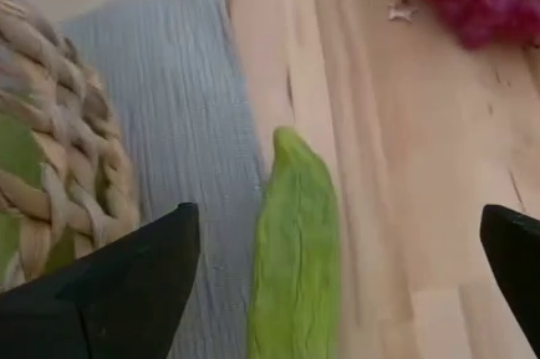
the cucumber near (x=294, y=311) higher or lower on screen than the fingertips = lower
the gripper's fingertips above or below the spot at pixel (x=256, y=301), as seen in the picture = above
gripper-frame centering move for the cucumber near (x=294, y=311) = left: 2 centimeters, then down: 6 centimeters
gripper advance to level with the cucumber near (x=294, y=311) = 3 centimeters
